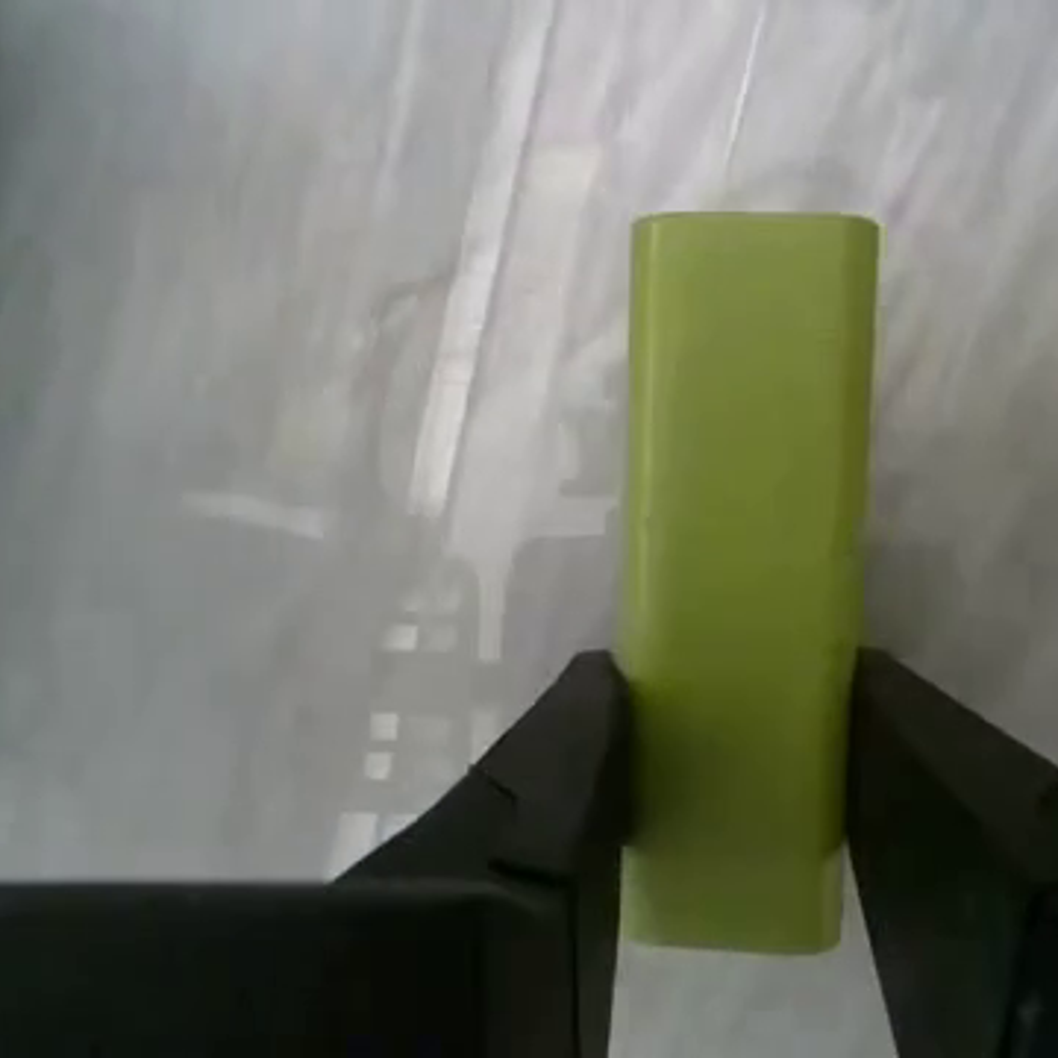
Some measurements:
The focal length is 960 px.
**Question:** The lime green block — real length? Use a full sentence.
**Answer:** The longest visible dimension of the lime green block is 70 mm.

**Question:** Would you mind estimating how wide the lime green block is? Use a full sentence.
**Answer:** The breadth of the lime green block is about 22 mm.

**Question:** So how far away from us is the lime green block in this picture? Use a full sentence.
**Answer:** The lime green block is at a depth of 87 mm.

